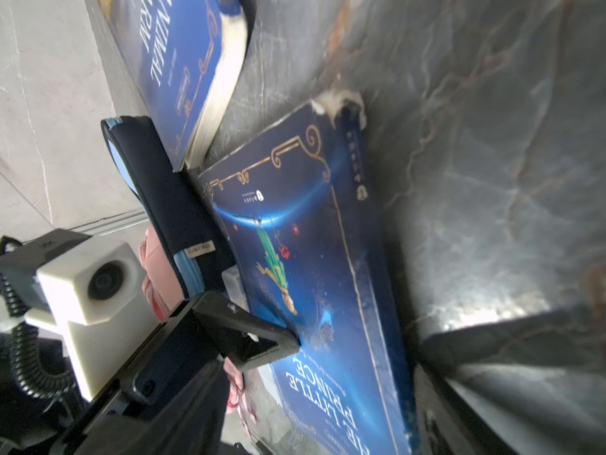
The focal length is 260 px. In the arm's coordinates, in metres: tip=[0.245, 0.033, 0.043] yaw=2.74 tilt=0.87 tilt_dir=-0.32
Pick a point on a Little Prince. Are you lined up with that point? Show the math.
Little Prince: at (316, 252)
Going straight down, the gripper lands at: (352, 342)
Offset right in the image ≈ -0.022 m
Offset up in the image ≈ 0.030 m
Image right, in the arm's axes = (cos(yaw), sin(yaw)) = (cos(2.74), sin(2.74)) = (-0.920, 0.391)
Image up, in the arm's axes = (-sin(yaw), cos(yaw)) = (-0.391, -0.920)
Move = offset right · image right + offset up · image up = -0.022 · (-0.920, 0.391) + 0.030 · (-0.391, -0.920) = (0.009, -0.036) m
Goal = tip + move = (0.245, 0.033) + (0.009, -0.036) = (0.254, -0.003) m
Distance to move = √(0.009² + (-0.036)²) = 0.037 m
Lined up (within 0.02 m)? 0.037 ≥ 0.02, so no
